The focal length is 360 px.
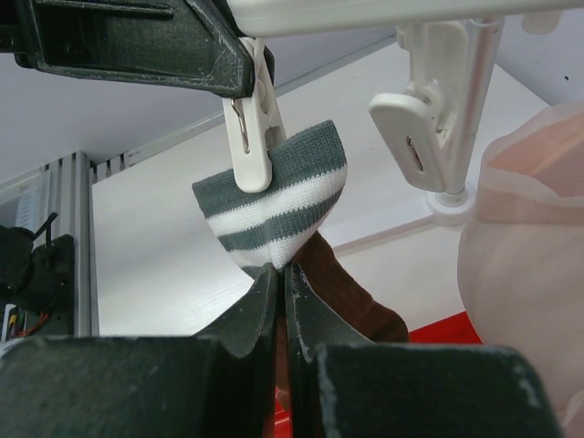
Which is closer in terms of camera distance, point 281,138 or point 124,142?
point 281,138

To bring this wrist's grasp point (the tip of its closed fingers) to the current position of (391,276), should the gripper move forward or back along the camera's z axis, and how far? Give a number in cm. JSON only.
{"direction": "forward", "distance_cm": 27.7}

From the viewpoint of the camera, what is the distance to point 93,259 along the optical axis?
0.560 m

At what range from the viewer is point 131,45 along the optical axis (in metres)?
0.127

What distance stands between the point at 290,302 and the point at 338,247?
35.8cm

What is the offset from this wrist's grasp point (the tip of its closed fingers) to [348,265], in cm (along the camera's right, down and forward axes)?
(7.4, 3.5, 29.8)

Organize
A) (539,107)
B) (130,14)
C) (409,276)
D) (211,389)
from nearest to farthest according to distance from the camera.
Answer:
(211,389) → (130,14) → (409,276) → (539,107)

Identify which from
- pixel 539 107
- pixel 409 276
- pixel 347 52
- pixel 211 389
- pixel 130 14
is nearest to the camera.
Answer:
pixel 211 389

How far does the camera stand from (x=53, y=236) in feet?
1.955

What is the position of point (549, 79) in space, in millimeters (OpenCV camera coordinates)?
(359, -198, 492)

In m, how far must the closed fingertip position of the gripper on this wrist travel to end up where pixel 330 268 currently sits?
0.030

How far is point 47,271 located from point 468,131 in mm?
564

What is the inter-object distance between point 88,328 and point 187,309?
0.150 meters

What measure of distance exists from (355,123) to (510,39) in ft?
0.850

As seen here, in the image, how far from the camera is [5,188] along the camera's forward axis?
697mm

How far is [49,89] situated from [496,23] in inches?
26.51

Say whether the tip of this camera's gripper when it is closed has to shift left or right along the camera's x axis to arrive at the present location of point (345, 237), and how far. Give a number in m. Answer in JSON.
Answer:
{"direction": "right", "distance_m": 0.071}

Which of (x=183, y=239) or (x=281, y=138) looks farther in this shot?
(x=183, y=239)

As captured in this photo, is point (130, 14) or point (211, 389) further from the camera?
point (130, 14)

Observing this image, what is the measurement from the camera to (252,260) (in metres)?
0.145

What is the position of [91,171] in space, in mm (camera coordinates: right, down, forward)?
(-392, -100, 695)

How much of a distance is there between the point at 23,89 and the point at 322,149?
2.250ft

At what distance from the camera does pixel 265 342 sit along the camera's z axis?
72mm

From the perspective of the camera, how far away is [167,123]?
73.2cm

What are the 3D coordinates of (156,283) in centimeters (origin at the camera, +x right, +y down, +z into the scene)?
(-19.2, 8.7, 50.6)

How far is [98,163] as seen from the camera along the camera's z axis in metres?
0.725

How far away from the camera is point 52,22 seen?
4.88 inches
